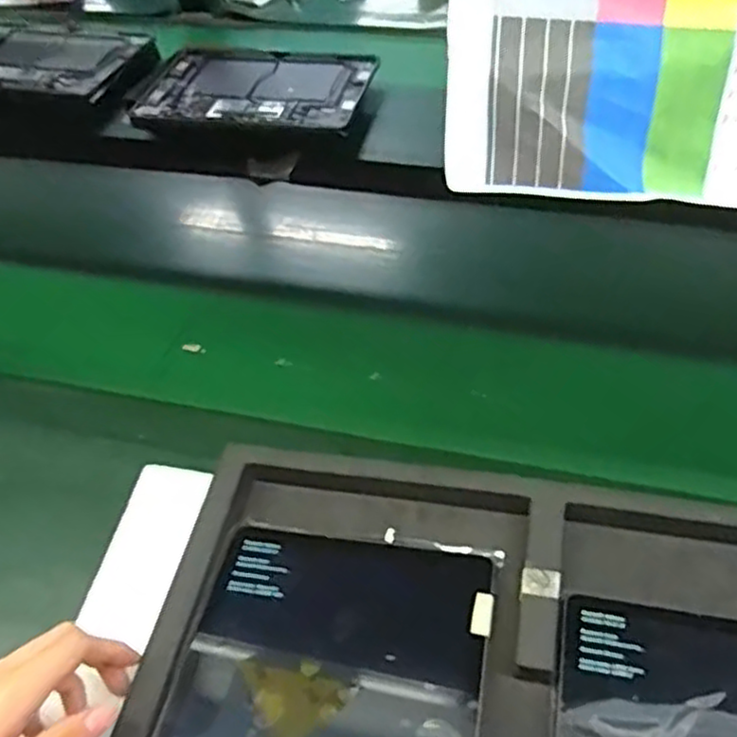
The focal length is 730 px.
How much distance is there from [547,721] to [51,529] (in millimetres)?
343

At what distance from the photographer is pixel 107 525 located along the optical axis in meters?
0.49

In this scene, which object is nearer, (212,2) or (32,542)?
(32,542)

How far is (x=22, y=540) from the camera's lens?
20.02 inches

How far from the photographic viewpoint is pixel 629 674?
392 millimetres

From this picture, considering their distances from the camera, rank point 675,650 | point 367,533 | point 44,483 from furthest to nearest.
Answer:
point 44,483, point 367,533, point 675,650

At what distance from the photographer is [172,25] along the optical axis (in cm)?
101.2

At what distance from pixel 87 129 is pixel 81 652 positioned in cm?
68.0

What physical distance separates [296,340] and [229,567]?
0.22 m

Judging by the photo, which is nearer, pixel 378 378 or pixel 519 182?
pixel 519 182

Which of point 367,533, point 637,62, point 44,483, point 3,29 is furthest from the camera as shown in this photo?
point 3,29

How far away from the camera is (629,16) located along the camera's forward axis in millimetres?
238

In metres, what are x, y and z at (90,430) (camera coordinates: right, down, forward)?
(-0.208, 0.046, 0.558)

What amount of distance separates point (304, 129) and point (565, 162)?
59.5cm

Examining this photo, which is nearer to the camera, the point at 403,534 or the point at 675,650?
the point at 675,650

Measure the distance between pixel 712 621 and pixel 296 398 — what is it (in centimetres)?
33.3

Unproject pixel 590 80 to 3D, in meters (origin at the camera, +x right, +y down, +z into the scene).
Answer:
(0.076, -0.098, 0.242)

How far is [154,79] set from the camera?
2.862 feet

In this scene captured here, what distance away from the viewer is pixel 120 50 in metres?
0.92

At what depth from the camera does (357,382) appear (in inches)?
23.11

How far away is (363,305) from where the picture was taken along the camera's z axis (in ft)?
2.13

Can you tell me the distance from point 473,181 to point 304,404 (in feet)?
1.13

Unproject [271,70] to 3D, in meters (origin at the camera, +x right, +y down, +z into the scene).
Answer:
(-0.116, -0.359, 0.878)
